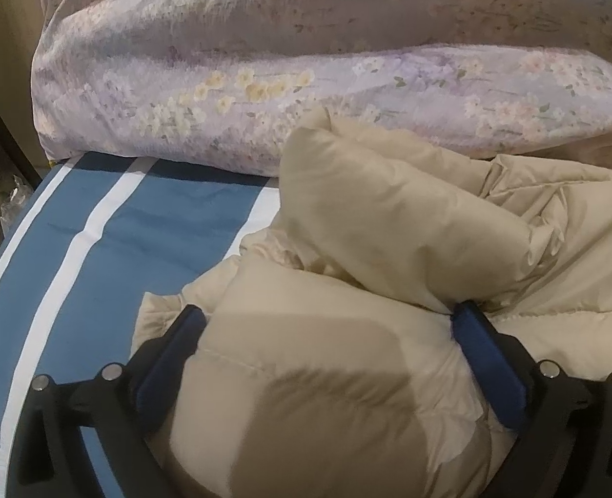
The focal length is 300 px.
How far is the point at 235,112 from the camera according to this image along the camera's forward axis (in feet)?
0.466

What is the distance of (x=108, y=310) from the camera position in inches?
5.60

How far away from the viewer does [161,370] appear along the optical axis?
0.250 ft

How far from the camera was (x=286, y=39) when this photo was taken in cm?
12.1

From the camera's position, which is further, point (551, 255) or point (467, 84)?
point (467, 84)

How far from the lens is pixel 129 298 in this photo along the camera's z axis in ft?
0.475

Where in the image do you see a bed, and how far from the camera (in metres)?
(102, 239), 0.171 metres

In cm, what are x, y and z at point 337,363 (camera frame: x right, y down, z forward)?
(0.9, 3.5, 8.5)

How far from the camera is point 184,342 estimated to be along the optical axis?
92 millimetres

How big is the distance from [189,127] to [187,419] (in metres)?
0.144

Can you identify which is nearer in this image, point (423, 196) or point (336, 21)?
point (423, 196)

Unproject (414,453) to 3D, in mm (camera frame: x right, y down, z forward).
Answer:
(30, 61, 70)

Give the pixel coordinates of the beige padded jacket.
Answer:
(575, 249)

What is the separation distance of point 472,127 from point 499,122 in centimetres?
1.3

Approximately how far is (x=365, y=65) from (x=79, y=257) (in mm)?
213

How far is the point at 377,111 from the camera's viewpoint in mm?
121

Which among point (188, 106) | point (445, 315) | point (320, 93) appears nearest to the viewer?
point (445, 315)

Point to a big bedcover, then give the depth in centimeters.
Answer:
[331, 29], 11.2 centimeters

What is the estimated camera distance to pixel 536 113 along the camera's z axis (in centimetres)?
9.2

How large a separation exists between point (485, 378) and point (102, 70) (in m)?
0.272
